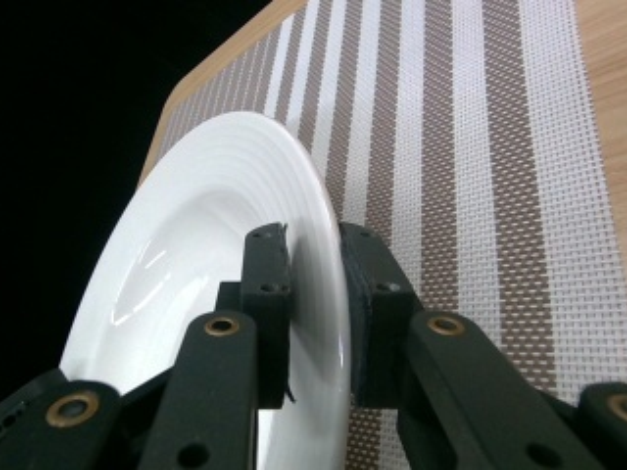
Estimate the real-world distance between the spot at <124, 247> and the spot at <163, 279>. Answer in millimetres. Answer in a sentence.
Measured in 3D, the distance from the spot at <124, 247> to the spot at <163, 279> is 33 mm.

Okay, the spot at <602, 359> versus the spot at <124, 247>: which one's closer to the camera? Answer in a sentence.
Of the spot at <602, 359> and the spot at <124, 247>, the camera is closer to the spot at <602, 359>.

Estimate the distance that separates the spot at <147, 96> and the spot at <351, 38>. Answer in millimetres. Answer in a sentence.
The spot at <147, 96> and the spot at <351, 38> are 862 mm apart.

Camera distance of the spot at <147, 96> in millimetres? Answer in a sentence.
Measured from the camera, the spot at <147, 96> is 943 mm away.

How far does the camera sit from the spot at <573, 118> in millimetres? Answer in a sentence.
In this image, the depth of the spot at <573, 118> is roughly 120 mm.

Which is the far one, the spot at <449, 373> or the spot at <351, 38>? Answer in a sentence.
Measured from the camera, the farther of the spot at <449, 373> and the spot at <351, 38> is the spot at <351, 38>.

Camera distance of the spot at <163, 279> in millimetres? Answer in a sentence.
The image puts the spot at <163, 279> at a depth of 213 mm.

